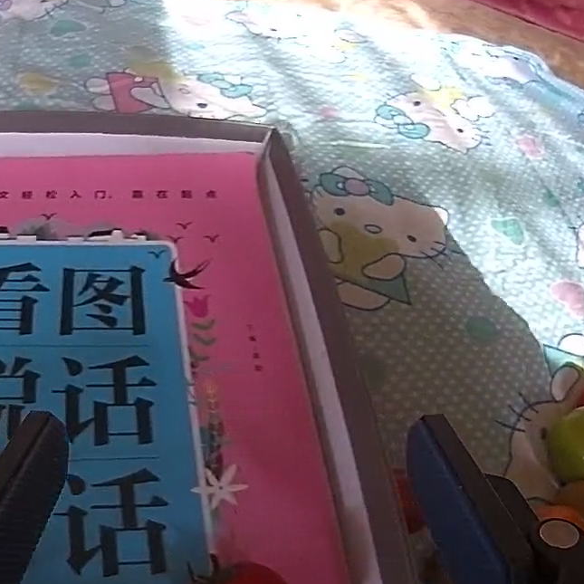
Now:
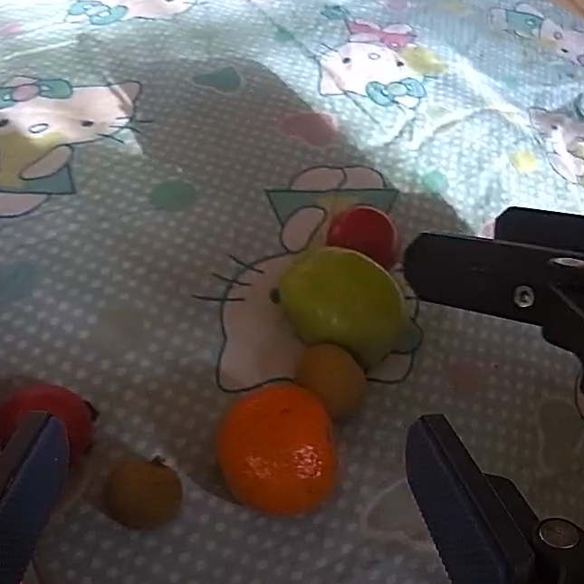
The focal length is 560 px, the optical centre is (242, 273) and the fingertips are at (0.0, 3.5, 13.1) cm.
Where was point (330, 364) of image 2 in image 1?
[581, 496]
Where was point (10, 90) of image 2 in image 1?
[342, 180]
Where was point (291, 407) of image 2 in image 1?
[559, 519]
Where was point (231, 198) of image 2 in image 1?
[520, 344]
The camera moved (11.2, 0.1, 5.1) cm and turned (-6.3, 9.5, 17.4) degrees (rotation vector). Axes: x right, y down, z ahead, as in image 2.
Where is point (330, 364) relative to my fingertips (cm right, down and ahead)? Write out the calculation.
Same point in image 1: (581, 496)
Lens distortion: too large to triangulate
Depth by eye ≈ 19.0 cm
Right of the camera = (x - centre x) × depth / focal length = (330 - 242) × 19.0 / 560 = 3.0 cm
Down from the camera = (y - centre y) × depth / focal length = (364 - 273) × 19.0 / 560 = 3.1 cm
Offset = (right, down, depth) - fingertips = (3.0, 3.1, 19.0) - (0.0, 3.5, 13.1) = (3.0, -0.4, 5.9) cm
Between the fingers? no
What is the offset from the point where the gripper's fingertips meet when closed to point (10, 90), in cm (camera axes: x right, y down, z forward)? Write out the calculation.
Same point in image 1: (342, 180)
Lens distortion: too large to triangulate
Depth by eye ≈ 28.7 cm
Right of the camera ≈ -13.2 cm
Down from the camera ≈ -10.4 cm
Offset = (right, down, depth) - fingertips = (-13.2, -10.4, 28.7) - (0.0, 3.5, 13.1) = (-13.2, -13.9, 15.6) cm
Between the fingers? no
